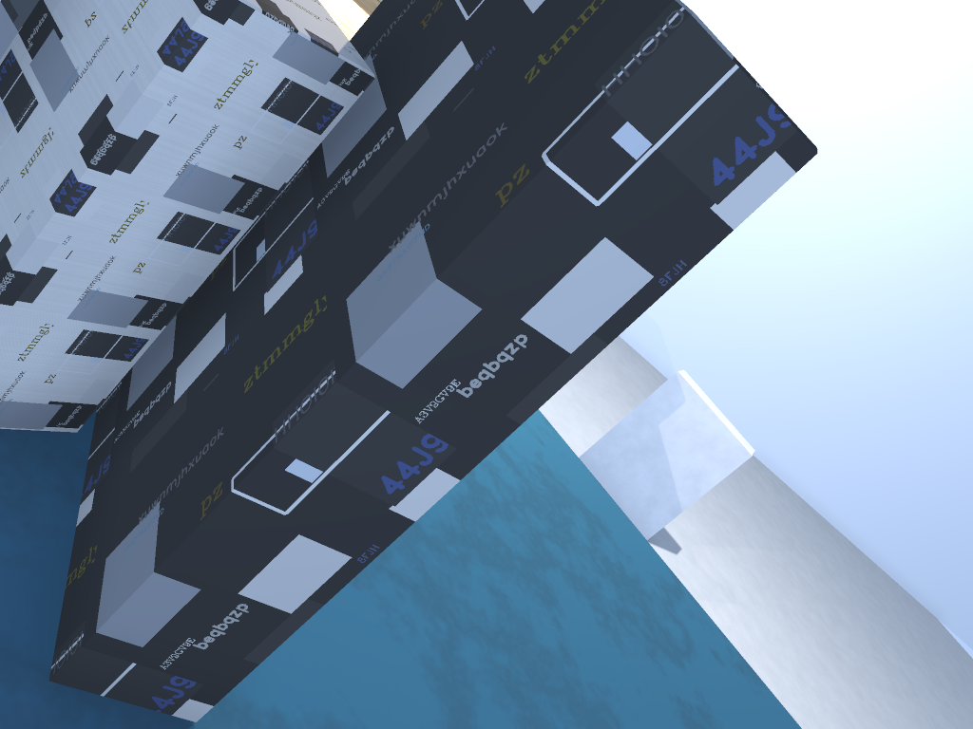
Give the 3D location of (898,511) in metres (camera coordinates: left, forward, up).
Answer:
(-1.802, 4.165, -0.642)

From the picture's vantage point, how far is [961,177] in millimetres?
3498

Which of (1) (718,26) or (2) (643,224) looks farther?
(1) (718,26)

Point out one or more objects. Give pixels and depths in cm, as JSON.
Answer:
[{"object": "box", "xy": [401, 319], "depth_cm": 24.7}]

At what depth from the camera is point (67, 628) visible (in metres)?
0.32

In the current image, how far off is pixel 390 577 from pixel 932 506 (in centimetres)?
420.8

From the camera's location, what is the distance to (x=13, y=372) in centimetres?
34.4

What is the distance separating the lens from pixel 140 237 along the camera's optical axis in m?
0.33

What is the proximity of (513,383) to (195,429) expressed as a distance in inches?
4.54

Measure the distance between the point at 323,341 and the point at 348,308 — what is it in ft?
0.04

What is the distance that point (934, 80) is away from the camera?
3.35 meters

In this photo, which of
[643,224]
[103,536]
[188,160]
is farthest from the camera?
[103,536]

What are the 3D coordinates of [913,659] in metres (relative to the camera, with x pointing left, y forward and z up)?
(-1.620, 3.611, -1.119)

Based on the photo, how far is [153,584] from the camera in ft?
0.95

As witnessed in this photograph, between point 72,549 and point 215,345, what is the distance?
9.3cm

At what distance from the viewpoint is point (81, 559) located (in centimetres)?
33.7

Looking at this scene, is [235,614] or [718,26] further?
[718,26]

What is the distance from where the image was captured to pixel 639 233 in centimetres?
24.6
